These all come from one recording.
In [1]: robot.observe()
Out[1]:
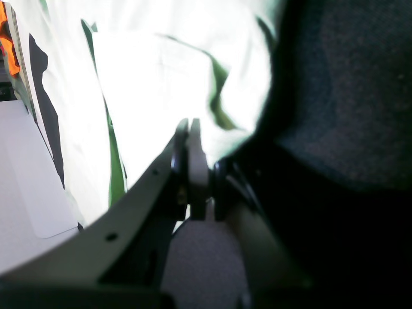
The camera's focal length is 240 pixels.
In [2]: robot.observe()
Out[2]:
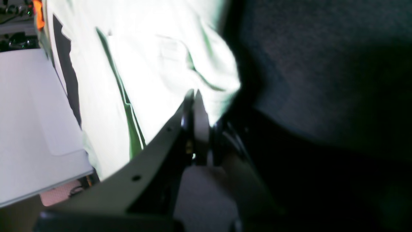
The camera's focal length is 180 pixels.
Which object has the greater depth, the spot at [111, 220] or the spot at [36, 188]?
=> spot at [36, 188]
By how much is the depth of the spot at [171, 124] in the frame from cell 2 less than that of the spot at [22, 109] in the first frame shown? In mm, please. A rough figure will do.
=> 806
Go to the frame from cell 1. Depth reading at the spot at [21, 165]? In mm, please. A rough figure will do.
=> 757
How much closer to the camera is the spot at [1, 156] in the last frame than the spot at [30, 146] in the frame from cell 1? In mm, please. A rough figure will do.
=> 231
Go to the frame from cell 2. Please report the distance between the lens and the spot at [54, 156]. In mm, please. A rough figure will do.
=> 636
